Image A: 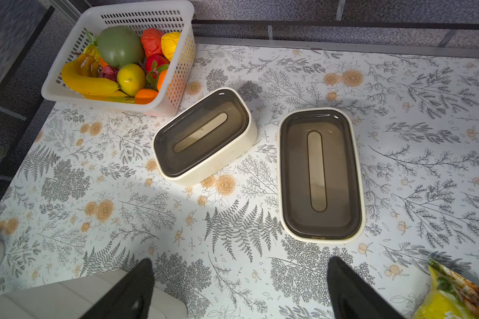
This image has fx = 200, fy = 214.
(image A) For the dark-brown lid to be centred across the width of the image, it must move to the left.
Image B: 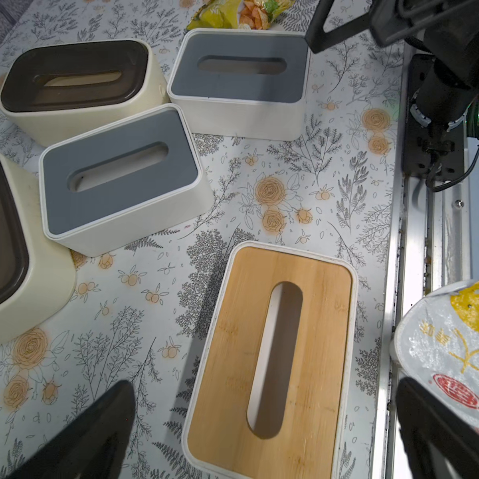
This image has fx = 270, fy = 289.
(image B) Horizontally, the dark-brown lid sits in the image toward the left.
